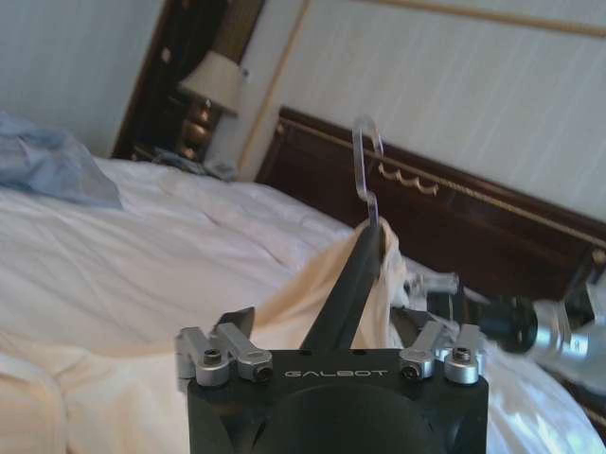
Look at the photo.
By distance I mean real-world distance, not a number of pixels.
Tell me how far it is between point <134, 344> and point <410, 99>.
Answer: 2.01 m
Depth order question: does point <22, 41> come after point <440, 196> going away from the camera? Return a boolean.
Answer: true
i need the depth for point <353, 206>
Answer: 2.17 m
How far from the camera would you say point <410, 99> is?
Answer: 2.09 m
Estimate the camera's range to point <1, 153>.
Answer: 0.74 m
How far does the camera sit from point <13, 211>?
Answer: 0.68 m
